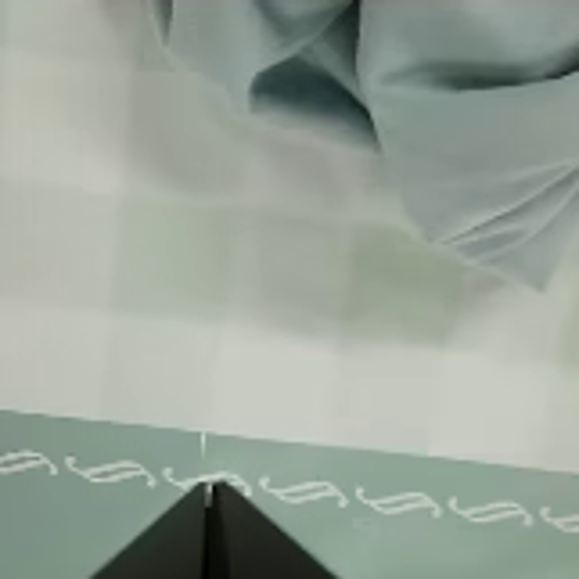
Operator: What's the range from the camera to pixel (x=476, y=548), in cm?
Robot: It's about 32.6 centimetres away.
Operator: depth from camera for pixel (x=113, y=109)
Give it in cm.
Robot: Its depth is about 27.7 centimetres.
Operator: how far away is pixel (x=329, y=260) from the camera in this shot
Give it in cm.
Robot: About 29.7 centimetres from the camera.
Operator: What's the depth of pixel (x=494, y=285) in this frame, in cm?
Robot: About 30.9 centimetres.
